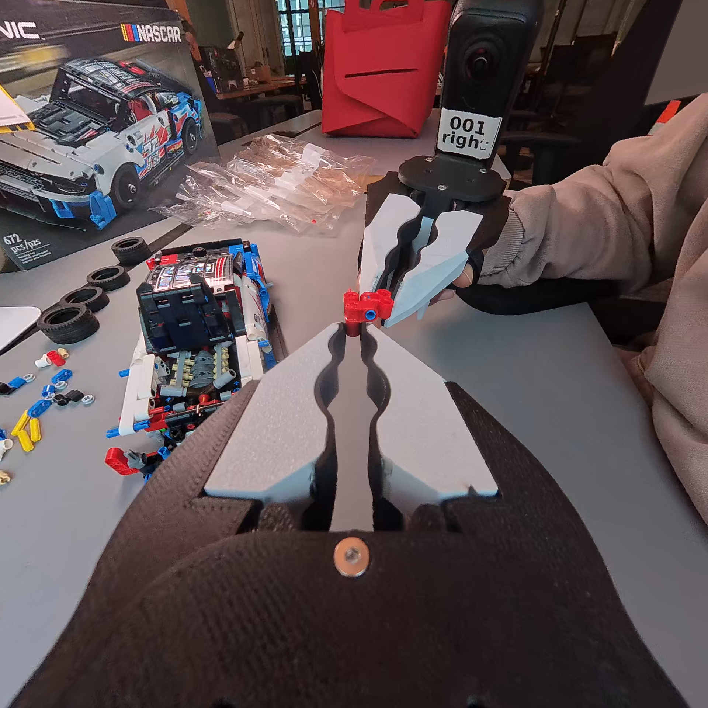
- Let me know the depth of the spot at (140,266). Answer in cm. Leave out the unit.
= 41.9
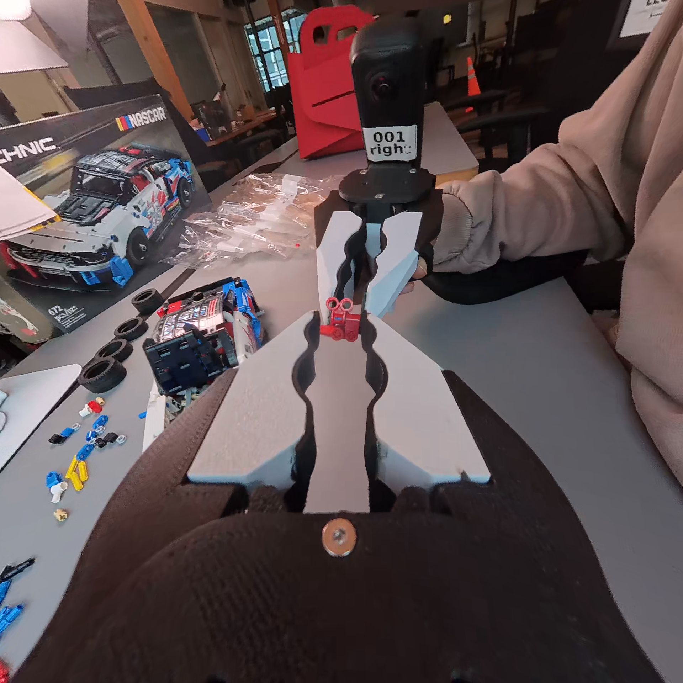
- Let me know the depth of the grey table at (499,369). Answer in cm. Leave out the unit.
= 25.3
